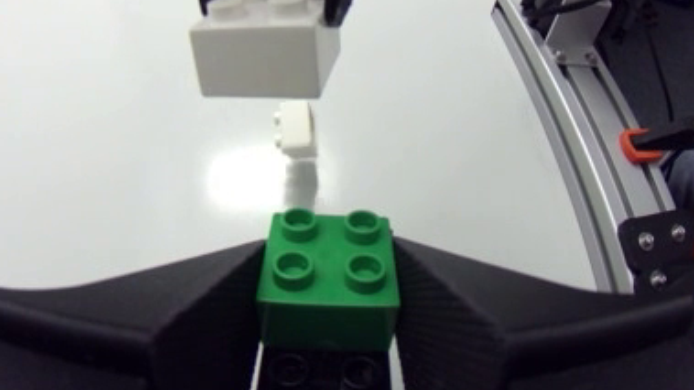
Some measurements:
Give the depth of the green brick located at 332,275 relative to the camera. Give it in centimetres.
9.7
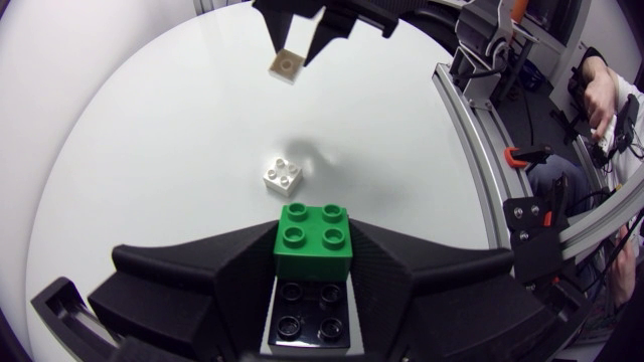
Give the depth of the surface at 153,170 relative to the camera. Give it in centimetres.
26.9
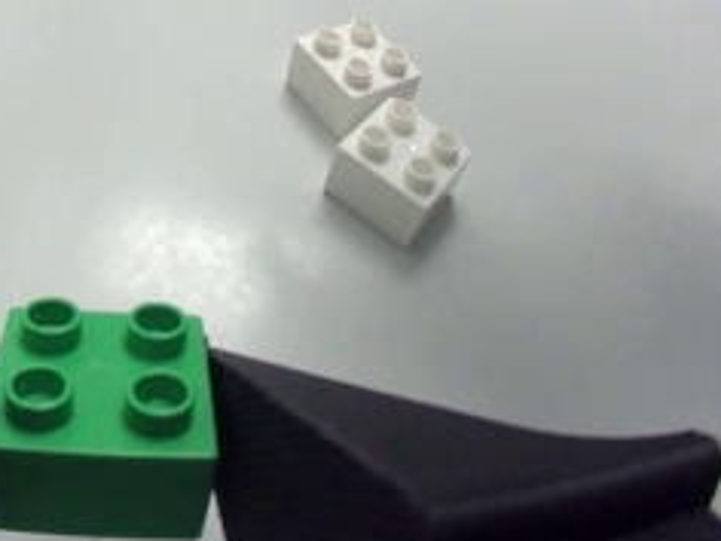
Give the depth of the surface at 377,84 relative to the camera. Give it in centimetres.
21.5
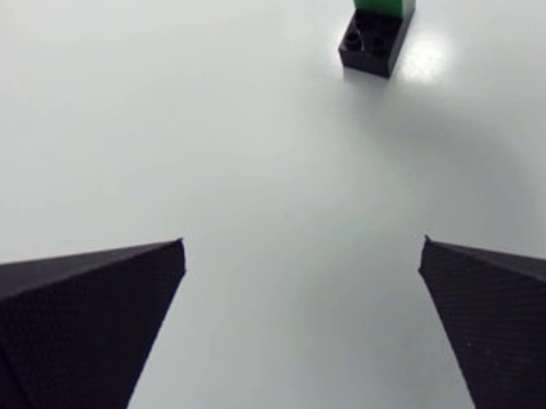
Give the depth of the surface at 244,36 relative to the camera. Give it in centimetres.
24.6
